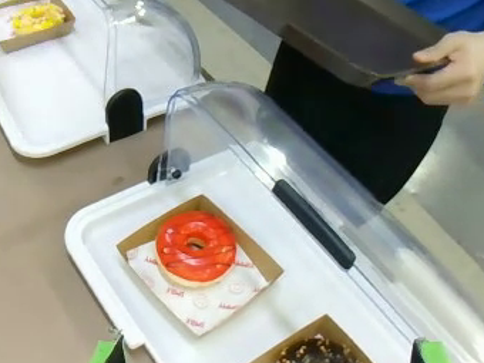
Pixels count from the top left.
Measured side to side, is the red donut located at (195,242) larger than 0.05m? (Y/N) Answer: Y
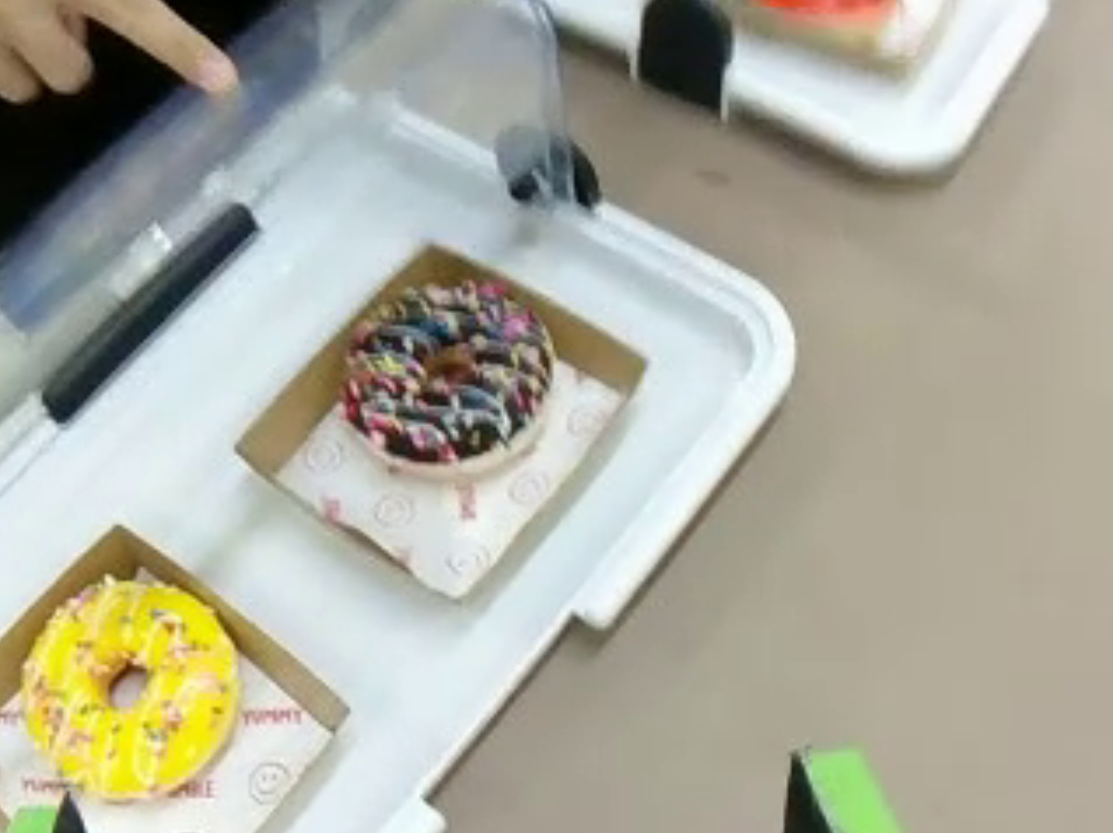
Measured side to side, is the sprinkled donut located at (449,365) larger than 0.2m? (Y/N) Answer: N
